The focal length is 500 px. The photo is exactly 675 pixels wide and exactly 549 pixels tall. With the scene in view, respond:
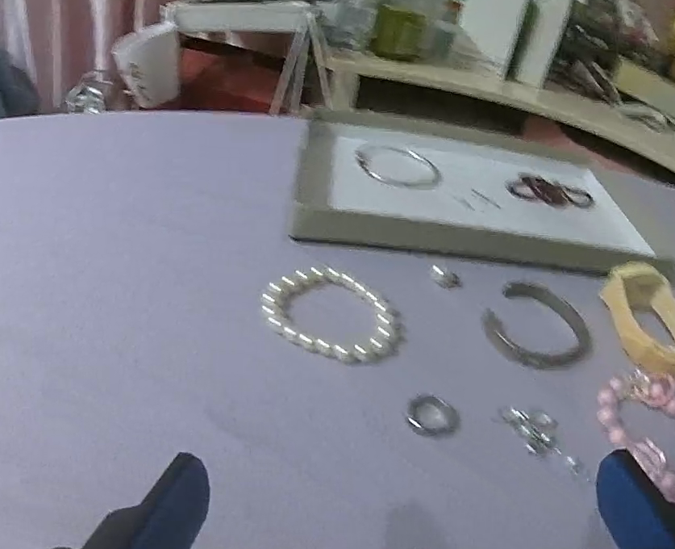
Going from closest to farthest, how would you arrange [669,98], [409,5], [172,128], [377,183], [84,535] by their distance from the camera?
1. [84,535]
2. [377,183]
3. [172,128]
4. [409,5]
5. [669,98]

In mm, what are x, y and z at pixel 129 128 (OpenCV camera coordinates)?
(-209, -147, 450)

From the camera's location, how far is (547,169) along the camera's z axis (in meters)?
0.473

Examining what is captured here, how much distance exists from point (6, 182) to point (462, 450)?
414 mm

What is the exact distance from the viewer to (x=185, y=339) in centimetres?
24.6

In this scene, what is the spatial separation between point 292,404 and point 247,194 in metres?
0.192

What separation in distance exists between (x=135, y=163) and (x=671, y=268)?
444 millimetres

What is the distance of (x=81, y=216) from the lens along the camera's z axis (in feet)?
1.066

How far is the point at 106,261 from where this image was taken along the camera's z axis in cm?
29.0

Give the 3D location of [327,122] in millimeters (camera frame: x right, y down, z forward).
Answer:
(-12, -145, 457)

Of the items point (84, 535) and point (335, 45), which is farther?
point (335, 45)

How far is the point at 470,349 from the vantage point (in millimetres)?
262

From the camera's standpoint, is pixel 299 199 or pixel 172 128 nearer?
pixel 299 199

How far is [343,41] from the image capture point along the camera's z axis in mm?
776

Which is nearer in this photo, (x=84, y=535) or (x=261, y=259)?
(x=84, y=535)

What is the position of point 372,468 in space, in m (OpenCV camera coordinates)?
(0.014, 0.082, 0.199)

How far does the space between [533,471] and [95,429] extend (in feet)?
0.662

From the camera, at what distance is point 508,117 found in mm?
882

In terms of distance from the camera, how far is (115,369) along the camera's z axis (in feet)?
0.741

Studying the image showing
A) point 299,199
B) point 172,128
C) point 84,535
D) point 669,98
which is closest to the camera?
point 84,535

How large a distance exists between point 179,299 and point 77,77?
101.0cm

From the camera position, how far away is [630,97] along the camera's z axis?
92.6 cm

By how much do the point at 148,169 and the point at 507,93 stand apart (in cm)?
63.3
